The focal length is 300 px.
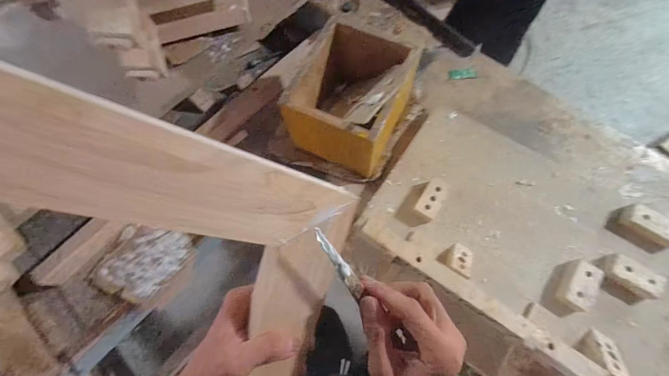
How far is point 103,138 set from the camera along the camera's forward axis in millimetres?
152

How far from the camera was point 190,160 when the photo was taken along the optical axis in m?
0.17

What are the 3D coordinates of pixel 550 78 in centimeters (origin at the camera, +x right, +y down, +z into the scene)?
(128.0, -64.7, 177.1)

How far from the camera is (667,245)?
0.52m

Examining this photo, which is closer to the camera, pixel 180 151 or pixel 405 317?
pixel 180 151

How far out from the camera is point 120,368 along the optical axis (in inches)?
48.40

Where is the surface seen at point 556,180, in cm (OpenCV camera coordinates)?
(42.0, -1.4, 56.7)

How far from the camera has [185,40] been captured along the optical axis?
1.943 ft

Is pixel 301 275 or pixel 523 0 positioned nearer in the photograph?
pixel 301 275

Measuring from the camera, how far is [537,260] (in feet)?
1.72

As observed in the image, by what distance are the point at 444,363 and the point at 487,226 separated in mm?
404

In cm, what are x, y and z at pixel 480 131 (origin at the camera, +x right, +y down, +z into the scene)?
(29.9, -11.6, 61.4)

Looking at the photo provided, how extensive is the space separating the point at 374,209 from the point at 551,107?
474 millimetres

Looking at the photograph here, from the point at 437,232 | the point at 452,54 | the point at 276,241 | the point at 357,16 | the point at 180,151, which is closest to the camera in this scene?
the point at 180,151

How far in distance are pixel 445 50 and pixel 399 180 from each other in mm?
394

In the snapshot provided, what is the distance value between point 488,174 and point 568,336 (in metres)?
0.30

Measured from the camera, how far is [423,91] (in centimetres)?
68.4

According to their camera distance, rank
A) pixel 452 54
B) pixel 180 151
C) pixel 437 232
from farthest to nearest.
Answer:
pixel 452 54 > pixel 437 232 > pixel 180 151

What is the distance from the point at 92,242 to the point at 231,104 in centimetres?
38.7

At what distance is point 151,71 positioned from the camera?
0.51 metres

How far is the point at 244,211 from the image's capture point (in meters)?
0.20

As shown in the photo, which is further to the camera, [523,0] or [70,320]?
[523,0]

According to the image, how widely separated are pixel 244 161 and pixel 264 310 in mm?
120
